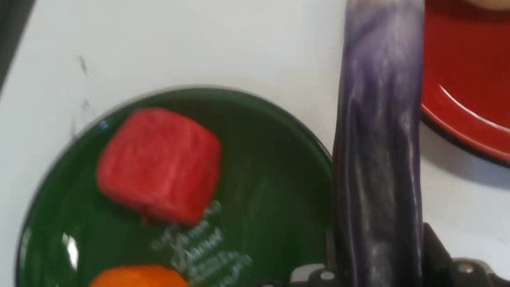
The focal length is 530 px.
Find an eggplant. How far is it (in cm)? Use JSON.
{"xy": [375, 244], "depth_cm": 15.7}
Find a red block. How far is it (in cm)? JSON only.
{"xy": [159, 166], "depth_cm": 31.5}
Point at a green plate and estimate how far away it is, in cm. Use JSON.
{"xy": [265, 224], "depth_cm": 35.5}
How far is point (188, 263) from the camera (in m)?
0.359
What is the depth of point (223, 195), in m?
0.363
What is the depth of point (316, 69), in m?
0.379
